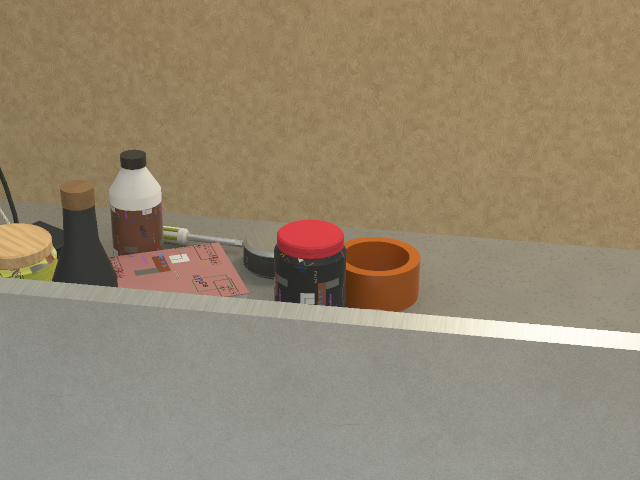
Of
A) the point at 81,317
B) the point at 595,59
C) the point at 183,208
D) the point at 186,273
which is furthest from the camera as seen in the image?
the point at 183,208

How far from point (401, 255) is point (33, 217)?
502 millimetres

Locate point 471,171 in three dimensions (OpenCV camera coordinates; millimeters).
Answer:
(225, -102, 1768)

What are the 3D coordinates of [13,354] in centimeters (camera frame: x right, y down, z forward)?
(-19.5, 7.3, 75.9)

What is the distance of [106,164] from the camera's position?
6.104ft

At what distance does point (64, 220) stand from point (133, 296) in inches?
14.06

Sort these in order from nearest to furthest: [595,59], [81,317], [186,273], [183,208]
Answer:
[81,317] < [186,273] < [595,59] < [183,208]

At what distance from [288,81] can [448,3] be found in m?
0.261

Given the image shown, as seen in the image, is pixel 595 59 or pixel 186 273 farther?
pixel 595 59

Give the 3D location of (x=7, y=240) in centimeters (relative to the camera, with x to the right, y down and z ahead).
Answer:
(-32.0, 0.1, 122.1)

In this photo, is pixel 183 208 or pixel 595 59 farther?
pixel 183 208

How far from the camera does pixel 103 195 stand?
6.184 ft

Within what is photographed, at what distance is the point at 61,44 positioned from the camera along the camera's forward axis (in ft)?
5.860

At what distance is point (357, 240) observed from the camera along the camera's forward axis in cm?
139.5

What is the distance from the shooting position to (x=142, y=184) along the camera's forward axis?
1.372 m

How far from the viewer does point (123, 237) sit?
1391mm

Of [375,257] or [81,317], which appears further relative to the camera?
[375,257]

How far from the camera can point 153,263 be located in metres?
1.371

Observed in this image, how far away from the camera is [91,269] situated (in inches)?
42.56

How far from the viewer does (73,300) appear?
73.4 centimetres

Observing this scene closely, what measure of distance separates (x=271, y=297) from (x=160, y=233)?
0.158 meters

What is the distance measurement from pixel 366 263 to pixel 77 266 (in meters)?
0.427

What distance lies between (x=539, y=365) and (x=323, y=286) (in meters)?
0.571
